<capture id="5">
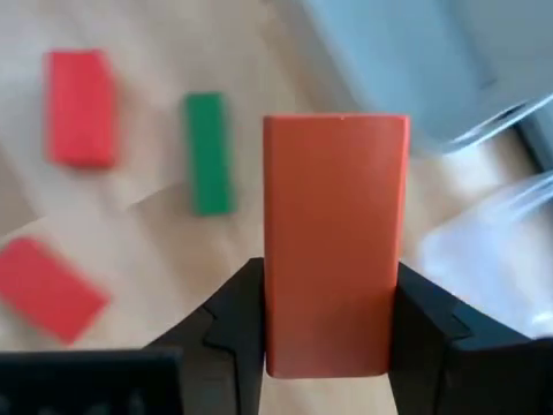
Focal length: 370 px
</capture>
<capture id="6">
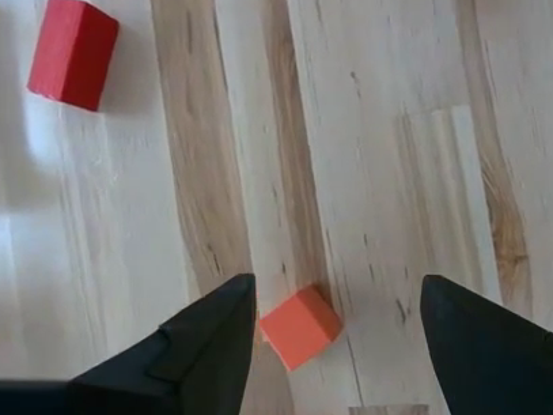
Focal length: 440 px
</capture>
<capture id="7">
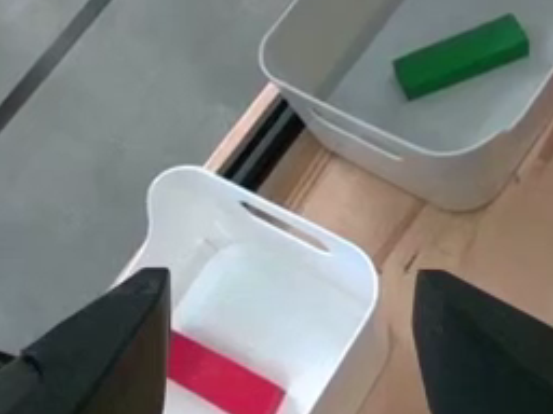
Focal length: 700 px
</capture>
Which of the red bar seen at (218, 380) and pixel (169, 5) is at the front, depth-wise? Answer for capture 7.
red bar seen at (218, 380)
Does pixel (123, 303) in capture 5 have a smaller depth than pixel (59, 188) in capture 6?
Yep.
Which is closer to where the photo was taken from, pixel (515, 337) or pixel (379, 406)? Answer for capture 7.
pixel (515, 337)
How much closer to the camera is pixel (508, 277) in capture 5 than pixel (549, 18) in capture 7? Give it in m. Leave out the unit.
0.131
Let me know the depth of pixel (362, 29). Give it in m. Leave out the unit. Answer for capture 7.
0.448
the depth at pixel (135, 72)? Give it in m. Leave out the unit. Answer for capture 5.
0.242
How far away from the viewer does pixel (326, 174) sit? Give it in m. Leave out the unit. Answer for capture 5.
0.075
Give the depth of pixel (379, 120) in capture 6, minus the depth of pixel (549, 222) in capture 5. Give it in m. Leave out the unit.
-0.062
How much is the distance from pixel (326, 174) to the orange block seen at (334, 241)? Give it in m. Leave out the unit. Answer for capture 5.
0.014
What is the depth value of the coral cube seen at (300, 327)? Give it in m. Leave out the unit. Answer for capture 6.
0.216
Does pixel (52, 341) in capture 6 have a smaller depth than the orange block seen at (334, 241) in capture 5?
Nope.
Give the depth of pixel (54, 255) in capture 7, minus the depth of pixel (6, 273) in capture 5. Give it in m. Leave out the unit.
1.387
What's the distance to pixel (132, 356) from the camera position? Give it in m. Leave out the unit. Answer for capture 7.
0.078
